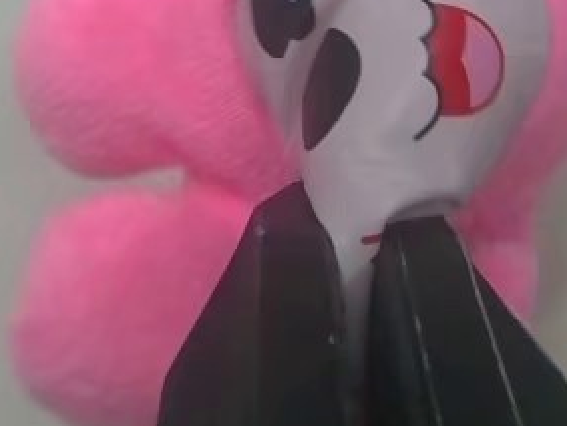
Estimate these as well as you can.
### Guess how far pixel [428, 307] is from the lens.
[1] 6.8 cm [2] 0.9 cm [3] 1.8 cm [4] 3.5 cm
1

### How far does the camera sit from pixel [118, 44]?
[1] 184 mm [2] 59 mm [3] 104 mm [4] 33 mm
3

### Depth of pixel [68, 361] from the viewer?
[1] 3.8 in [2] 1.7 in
1

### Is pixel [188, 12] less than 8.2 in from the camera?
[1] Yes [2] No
1

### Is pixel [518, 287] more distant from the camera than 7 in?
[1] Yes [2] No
2

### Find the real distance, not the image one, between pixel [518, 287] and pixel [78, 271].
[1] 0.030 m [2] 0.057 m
2

